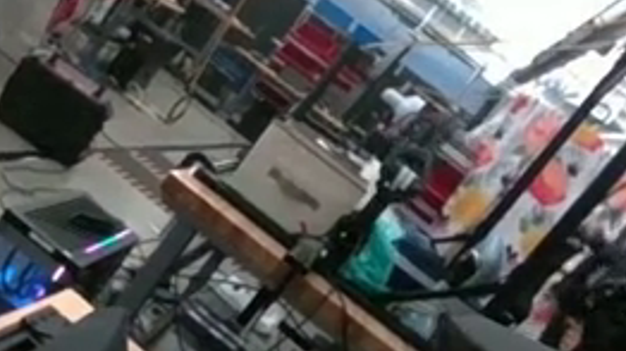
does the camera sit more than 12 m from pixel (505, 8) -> no
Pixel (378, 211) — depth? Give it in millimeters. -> 1861 mm
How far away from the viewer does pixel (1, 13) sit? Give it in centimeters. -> 419.4 cm
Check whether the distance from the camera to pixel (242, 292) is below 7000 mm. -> yes
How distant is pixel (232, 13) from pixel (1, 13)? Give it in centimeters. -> 147.8 cm
